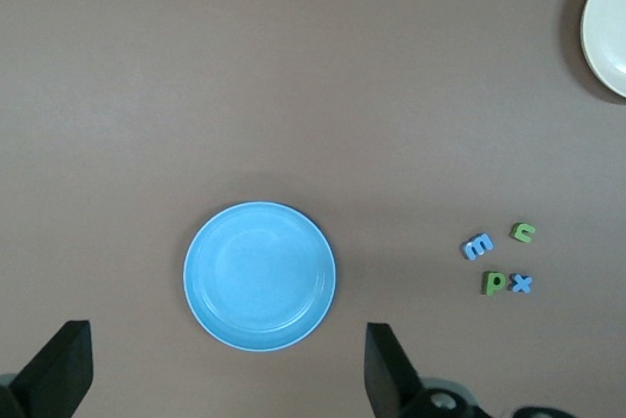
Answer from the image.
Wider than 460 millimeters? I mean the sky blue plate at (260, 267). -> no
